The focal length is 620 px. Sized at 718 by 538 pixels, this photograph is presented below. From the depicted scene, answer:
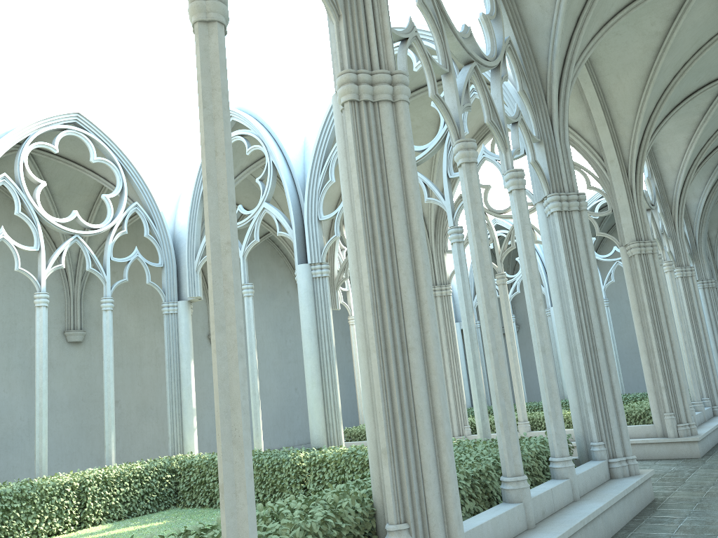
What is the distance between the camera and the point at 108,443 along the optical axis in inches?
454

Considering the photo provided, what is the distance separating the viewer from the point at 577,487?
21.5 ft

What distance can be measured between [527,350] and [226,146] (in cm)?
2470

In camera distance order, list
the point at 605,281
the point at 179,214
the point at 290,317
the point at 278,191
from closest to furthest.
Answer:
the point at 179,214, the point at 278,191, the point at 605,281, the point at 290,317

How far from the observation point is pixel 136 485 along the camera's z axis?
10.6 meters

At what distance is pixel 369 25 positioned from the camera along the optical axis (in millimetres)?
4945

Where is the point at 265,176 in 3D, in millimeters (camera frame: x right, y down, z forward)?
(-1842, -1815, 12238)

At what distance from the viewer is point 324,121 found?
11196 mm

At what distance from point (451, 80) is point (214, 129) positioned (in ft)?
12.2

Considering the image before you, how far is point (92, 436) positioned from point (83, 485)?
6.12 metres

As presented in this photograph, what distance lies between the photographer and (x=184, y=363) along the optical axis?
42.5ft

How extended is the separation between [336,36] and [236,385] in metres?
3.02

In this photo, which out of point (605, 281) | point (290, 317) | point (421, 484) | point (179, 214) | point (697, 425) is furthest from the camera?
point (290, 317)

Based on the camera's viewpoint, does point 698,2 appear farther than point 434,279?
No

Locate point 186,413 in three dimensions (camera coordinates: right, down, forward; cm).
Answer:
(-353, 297, 1275)

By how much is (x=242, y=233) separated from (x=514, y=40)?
12.9m

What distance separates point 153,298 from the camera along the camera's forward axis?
18.0 metres

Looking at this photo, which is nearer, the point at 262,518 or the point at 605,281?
the point at 262,518

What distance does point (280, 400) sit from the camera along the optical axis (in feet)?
69.6

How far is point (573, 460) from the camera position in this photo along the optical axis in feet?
26.7

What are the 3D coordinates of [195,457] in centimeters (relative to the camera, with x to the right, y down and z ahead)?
(-300, 344, 1138)

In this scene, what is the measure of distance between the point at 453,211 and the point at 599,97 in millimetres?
4695

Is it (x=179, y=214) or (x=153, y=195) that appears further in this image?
(x=179, y=214)
